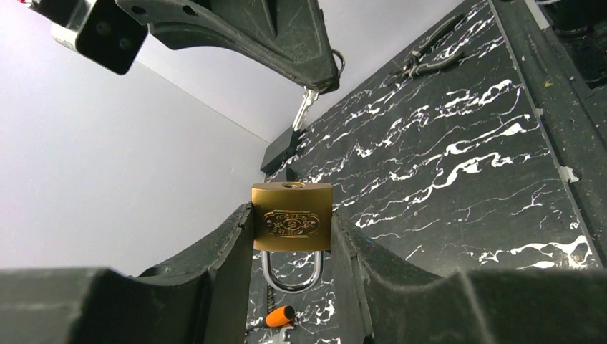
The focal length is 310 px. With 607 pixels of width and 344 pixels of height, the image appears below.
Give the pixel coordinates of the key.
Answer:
(305, 109)

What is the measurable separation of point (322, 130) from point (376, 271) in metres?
0.752

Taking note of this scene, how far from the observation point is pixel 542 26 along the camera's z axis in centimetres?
40.2

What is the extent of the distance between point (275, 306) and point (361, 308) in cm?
55.7

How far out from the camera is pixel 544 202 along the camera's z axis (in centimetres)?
29.7

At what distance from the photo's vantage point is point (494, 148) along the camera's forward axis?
1.209 feet

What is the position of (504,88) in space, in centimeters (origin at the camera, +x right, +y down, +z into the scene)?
(27.1, -11.3, 40.1)

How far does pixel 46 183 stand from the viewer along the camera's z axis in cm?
62.6

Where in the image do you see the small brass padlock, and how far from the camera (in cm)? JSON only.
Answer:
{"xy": [292, 218], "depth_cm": 13.8}

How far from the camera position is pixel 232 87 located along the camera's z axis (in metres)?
0.883

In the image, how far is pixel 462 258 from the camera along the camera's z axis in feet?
1.100

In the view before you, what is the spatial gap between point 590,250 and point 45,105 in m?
0.935

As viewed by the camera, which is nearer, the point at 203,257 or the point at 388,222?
the point at 203,257

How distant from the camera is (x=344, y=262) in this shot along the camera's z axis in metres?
0.093

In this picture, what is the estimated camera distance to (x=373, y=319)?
0.198 ft

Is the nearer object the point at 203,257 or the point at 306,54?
the point at 203,257

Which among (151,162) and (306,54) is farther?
(151,162)

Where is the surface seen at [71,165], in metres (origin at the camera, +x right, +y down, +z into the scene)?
(-0.493, -0.021, 0.668)

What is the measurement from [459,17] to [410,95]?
0.540 feet
